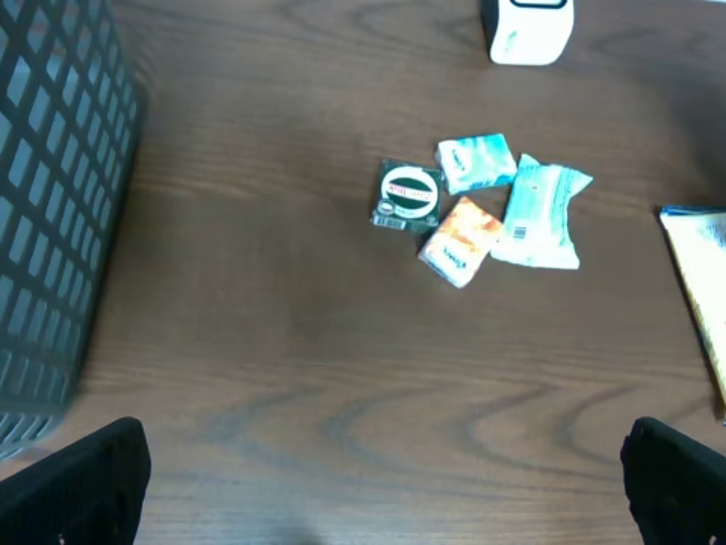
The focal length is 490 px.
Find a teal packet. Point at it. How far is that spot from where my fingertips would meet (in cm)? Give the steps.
Where the fingertips would meet: pixel (377, 447), depth ≈ 9.5 cm
Teal packet: pixel (410, 189), depth ≈ 48.1 cm
Ahead = object depth − fingertip depth = 48.1 − 9.5 = 38.6 cm
Right of the fingertips ≈ 2.9 cm
Down from the fingertips ≈ -11.5 cm
Total distance = √(ahead² + right² + down²) = √(38.6² + 2.9² + (-11.5)²) = 40.4 cm
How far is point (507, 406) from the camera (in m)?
0.446
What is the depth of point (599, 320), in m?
0.488
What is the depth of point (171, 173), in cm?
47.8
